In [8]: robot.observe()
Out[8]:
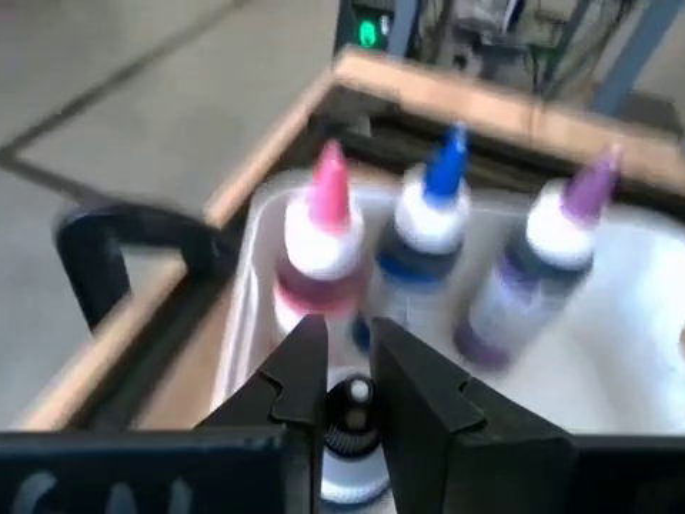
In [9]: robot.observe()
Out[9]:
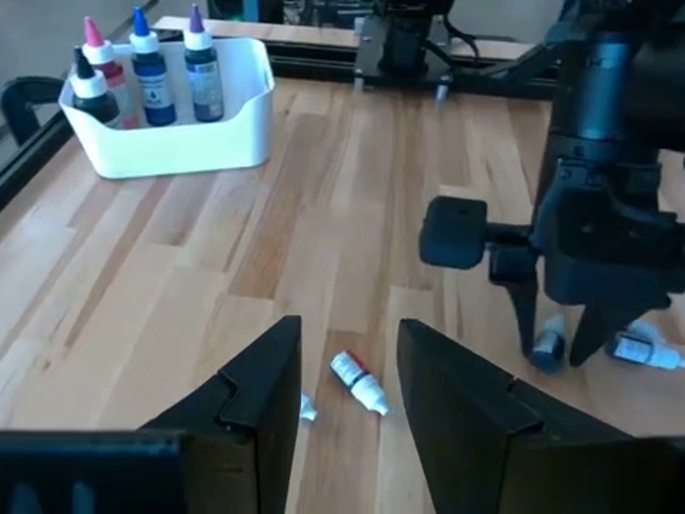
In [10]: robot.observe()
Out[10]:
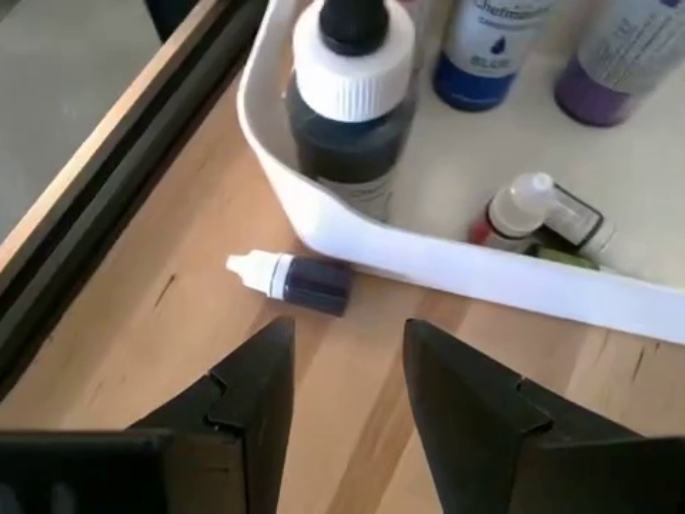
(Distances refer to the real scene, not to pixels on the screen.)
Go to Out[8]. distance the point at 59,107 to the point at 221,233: 1.86 metres
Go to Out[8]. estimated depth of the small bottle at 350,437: 0.09 metres
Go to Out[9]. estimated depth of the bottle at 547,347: 0.33 metres
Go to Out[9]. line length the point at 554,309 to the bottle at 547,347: 0.06 metres
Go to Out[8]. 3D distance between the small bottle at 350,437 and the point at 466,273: 0.15 metres
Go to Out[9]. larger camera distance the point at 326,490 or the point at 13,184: The point at 13,184
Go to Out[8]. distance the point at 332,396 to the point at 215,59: 2.30 metres
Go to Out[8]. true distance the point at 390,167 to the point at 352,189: 0.16 metres
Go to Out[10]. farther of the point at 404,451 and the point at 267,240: The point at 267,240
